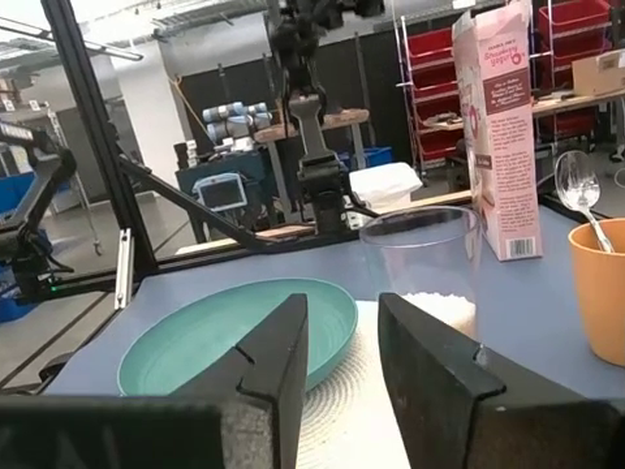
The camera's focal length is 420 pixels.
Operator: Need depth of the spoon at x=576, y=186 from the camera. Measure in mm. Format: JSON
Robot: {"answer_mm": 347}
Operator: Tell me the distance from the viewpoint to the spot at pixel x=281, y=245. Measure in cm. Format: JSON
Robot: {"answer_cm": 76.0}
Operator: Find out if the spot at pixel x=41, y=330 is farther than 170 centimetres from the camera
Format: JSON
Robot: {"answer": true}
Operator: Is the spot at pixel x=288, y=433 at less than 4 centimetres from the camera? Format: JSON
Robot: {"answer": false}
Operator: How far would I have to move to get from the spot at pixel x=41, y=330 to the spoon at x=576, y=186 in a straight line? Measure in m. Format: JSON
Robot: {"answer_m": 3.489}
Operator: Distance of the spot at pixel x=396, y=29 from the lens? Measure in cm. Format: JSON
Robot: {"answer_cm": 409.8}
